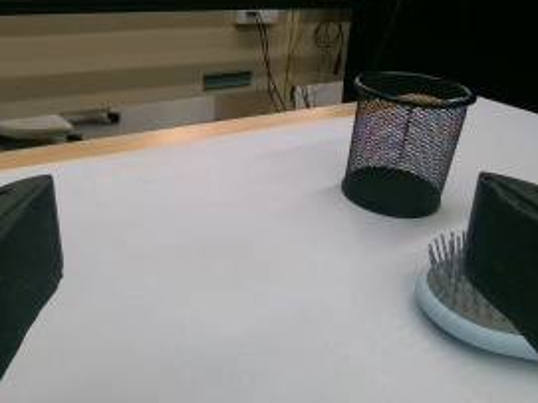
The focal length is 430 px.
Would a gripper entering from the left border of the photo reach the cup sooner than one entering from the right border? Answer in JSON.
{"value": "no"}

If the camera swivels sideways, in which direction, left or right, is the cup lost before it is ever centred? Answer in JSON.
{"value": "left"}

